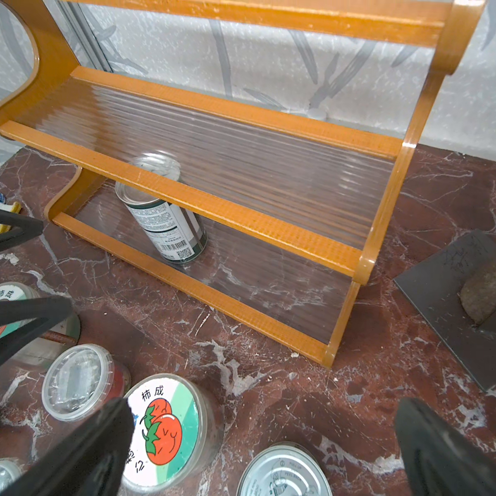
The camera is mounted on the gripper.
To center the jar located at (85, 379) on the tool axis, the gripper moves 18.9 centimeters to the left and 15.8 centimeters down.
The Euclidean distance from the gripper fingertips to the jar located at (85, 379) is 28.4 centimeters.
